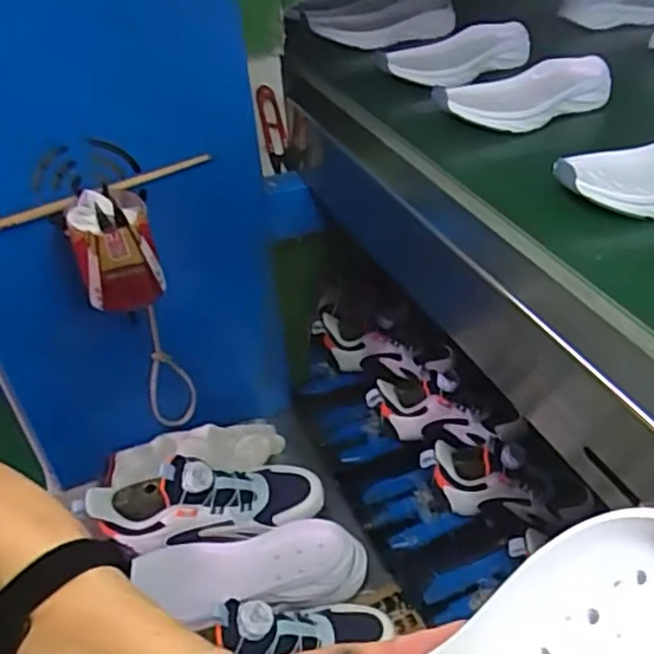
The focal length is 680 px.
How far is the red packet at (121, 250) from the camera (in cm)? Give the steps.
Opposite edges: (96, 189), (130, 312)
Actual size ≈ 11.2 cm
Size in the image = sqrt((130 - 96)^2 + (312 - 189)^2) = 128 px
Distance from the camera = focal length * actual size / size in the image = 680 * 11.2 / 128 = 59.5 cm
